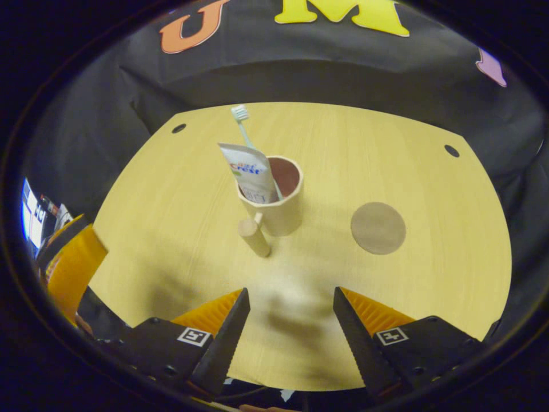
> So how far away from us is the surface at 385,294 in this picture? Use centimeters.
Somewhere near 19.7 centimeters.
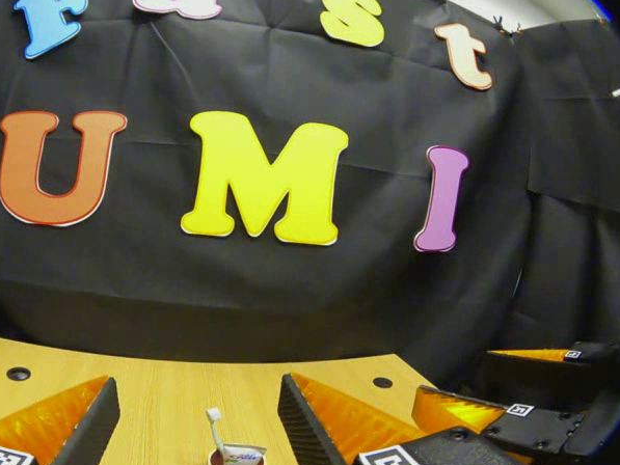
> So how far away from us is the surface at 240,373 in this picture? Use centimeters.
Somewhere near 71.6 centimeters.
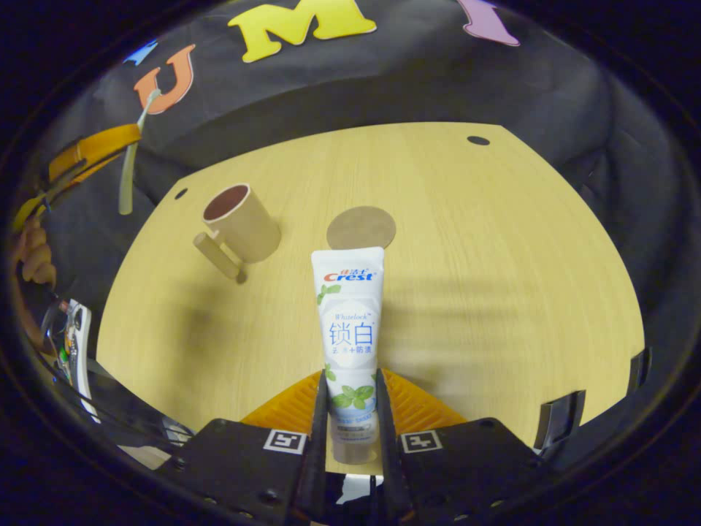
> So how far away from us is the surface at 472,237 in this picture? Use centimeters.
Somewhere near 27.2 centimeters.
